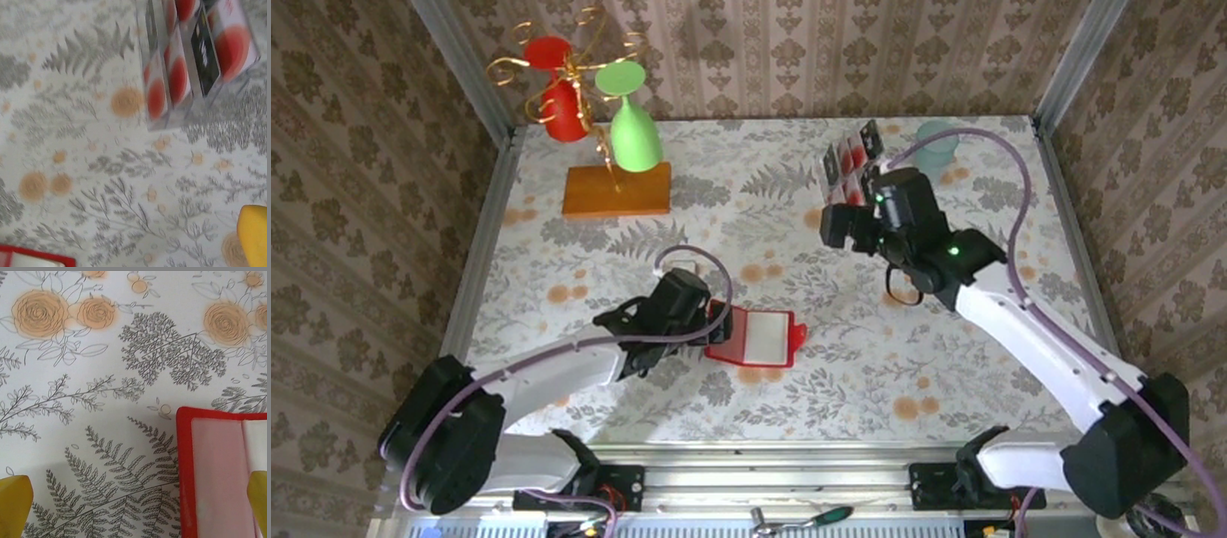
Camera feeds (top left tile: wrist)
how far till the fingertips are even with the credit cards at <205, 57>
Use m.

0.191

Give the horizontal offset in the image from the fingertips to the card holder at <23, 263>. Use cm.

10.6 to the left

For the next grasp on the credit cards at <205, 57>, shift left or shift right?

right

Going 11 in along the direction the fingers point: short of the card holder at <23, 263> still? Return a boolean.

False

